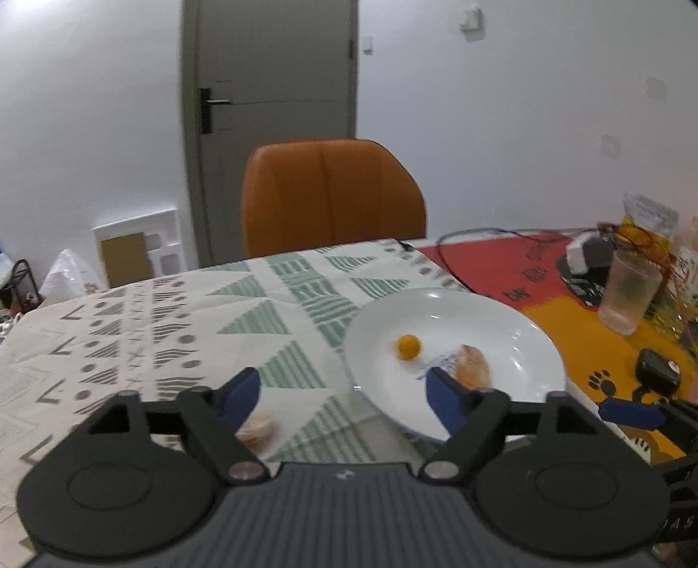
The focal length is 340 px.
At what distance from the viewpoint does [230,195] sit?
1536 millimetres

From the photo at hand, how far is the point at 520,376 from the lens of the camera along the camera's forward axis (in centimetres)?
27.7

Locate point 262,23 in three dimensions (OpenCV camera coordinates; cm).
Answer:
(-40.6, -125.4, 119.4)

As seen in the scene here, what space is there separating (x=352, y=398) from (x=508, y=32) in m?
1.041

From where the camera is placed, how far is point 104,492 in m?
0.041

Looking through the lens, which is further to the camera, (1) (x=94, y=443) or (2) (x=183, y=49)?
(2) (x=183, y=49)

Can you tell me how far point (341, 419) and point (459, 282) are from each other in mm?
250

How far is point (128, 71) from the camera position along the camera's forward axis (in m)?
1.033

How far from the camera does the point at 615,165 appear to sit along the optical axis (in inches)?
21.75

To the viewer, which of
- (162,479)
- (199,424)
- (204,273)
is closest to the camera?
(162,479)

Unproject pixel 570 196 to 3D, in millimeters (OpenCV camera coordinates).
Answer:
(572, -231, 701)

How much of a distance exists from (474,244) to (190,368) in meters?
0.526

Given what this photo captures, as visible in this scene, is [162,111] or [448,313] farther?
[162,111]

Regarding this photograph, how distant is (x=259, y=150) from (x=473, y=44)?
2.558 feet

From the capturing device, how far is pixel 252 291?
1.353ft

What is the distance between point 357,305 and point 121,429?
32.6cm

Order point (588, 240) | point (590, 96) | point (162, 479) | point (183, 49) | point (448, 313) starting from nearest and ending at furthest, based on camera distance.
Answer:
point (162, 479) < point (448, 313) < point (588, 240) < point (590, 96) < point (183, 49)

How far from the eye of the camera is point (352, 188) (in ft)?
2.656

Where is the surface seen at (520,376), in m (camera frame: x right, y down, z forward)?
(0.163, 0.086, 0.277)

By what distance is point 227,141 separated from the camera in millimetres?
1412

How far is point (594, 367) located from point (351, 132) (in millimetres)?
1647

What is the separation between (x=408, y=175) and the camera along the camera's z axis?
2.704 ft

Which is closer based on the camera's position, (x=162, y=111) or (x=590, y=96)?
(x=590, y=96)
